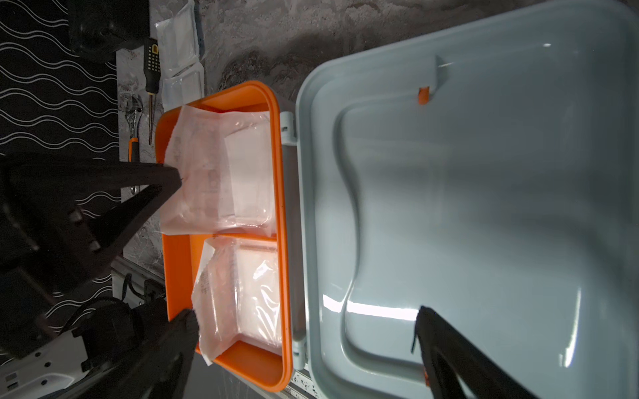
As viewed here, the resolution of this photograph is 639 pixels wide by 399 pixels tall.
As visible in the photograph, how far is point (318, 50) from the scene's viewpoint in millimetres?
272

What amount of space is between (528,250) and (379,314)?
0.313 ft

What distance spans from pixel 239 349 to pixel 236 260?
0.077m

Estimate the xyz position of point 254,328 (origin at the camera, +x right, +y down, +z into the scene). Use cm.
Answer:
(-5.0, 11.3, 20.3)

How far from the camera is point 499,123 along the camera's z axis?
0.128 metres

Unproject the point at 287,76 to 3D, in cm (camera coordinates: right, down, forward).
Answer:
(-2.9, -14.6, 29.5)

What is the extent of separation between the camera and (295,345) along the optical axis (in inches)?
6.17

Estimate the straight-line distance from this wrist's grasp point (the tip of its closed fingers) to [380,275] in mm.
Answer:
82

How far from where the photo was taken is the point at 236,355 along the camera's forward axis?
0.661ft

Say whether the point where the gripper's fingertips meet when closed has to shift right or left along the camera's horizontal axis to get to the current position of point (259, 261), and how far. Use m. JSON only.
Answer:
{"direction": "left", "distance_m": 0.045}

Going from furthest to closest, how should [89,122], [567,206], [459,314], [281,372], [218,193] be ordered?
[89,122] > [218,193] > [281,372] > [459,314] > [567,206]

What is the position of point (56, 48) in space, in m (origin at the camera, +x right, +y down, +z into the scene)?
(-0.574, -0.312, 0.506)

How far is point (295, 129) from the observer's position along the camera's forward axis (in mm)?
155

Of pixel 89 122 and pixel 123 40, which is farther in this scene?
pixel 89 122

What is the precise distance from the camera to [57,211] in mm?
132

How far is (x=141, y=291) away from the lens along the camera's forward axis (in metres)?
0.539

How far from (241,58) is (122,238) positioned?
11.11 inches

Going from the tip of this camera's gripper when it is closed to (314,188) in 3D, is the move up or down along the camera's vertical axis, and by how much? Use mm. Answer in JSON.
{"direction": "up", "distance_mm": 55}

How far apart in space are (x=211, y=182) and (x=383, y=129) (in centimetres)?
15.3

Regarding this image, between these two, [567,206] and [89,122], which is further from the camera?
[89,122]

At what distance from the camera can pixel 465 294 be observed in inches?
5.61

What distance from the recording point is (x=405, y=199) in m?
0.151

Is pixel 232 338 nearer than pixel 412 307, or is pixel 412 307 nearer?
pixel 412 307

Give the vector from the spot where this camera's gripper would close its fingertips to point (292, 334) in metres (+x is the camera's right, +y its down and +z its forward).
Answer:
(-0.013, 0.044, 0.067)

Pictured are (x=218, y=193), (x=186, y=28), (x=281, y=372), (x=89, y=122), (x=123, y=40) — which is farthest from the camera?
(x=89, y=122)

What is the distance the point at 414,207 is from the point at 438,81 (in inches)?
2.96
